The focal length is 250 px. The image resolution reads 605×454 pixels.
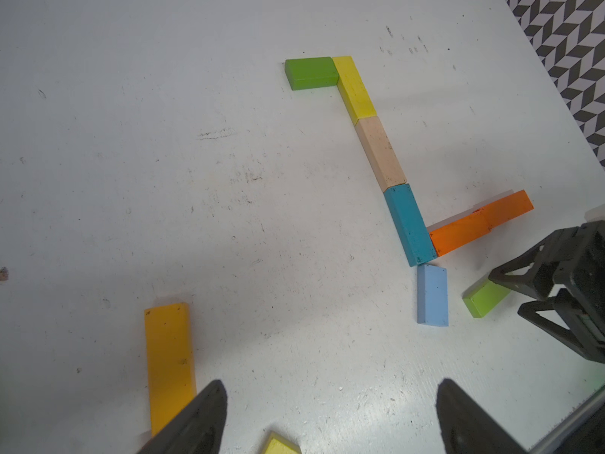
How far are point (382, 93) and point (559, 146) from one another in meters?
0.320

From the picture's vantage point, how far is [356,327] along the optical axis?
0.247 m

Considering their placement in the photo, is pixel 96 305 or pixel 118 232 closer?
pixel 96 305

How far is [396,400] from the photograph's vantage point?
0.231 metres

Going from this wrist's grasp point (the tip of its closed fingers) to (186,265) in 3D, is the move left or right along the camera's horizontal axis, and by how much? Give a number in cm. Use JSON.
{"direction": "left", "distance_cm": 11.1}

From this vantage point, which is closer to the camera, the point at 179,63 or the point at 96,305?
the point at 96,305

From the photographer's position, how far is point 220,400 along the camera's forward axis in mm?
85

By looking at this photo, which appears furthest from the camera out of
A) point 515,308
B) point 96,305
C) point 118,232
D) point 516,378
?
point 515,308

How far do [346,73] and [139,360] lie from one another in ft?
1.198

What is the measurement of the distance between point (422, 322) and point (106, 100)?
386 mm

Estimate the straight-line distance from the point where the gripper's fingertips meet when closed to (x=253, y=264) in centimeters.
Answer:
16.6

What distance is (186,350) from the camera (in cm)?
20.7

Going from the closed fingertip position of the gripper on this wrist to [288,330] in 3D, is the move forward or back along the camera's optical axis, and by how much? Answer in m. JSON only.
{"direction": "forward", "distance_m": 0.143}

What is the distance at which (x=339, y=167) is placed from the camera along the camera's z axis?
30.5 centimetres

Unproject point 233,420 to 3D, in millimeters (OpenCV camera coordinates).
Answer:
(-57, 150, 205)

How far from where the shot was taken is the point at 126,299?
0.220 meters

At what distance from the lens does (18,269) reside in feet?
0.704

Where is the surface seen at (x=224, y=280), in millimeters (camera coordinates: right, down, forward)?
(-72, 47, 239)

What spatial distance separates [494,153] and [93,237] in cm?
50.0

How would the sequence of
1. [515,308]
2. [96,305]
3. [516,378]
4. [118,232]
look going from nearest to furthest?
[96,305] → [118,232] → [516,378] → [515,308]

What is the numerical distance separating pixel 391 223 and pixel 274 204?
13.7 cm

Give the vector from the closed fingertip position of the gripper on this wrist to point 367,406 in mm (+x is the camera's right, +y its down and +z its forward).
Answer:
(54, 101, 133)

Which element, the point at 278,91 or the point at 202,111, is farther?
the point at 278,91

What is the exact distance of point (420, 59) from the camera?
0.401 metres

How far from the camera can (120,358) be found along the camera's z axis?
206 mm

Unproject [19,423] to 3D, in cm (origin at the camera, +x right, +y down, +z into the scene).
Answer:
(-19.7, 12.8, 18.4)

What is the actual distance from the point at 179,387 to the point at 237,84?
0.979 ft
